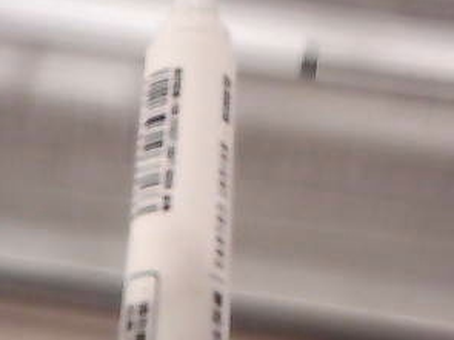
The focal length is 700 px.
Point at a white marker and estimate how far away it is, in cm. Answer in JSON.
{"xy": [176, 265], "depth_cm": 9.1}
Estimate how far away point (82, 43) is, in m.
0.199
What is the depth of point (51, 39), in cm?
19.9
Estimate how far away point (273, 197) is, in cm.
18.0
